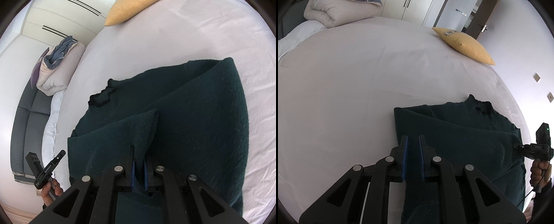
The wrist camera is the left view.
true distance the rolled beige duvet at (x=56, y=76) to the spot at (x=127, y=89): 108.9cm.
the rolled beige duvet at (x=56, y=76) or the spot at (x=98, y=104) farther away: The rolled beige duvet at (x=56, y=76).
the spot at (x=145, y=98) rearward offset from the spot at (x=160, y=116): 3.1cm.
